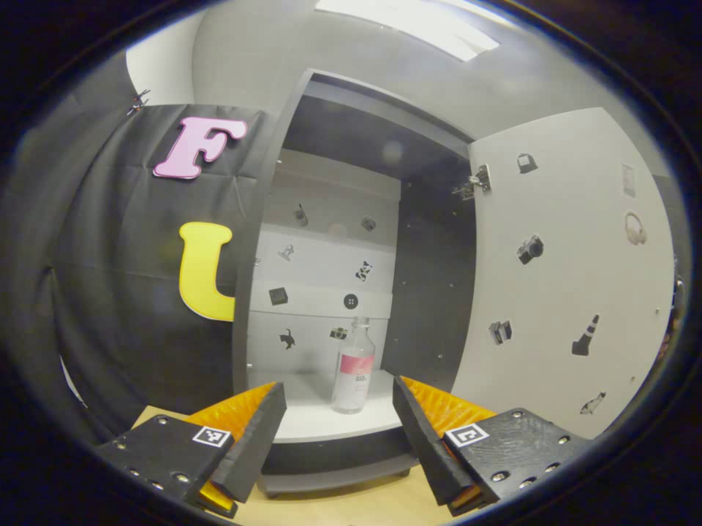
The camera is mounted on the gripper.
In this image, the depth of the point at 499,160 is roughly 0.336 metres.
The scene depth at the bottle located at 353,369 is 0.346 metres.
The photo places the lowest shelf located at 311,416 at a depth of 0.318 metres.
The real-world distance between the bottle located at 353,369 and the lowest shelf located at 311,416 is approximately 0.130 metres.
The photo places the point at 213,422 at a depth of 0.073 metres.
In this image, the depth of the point at 398,434 is roughly 0.284 metres.
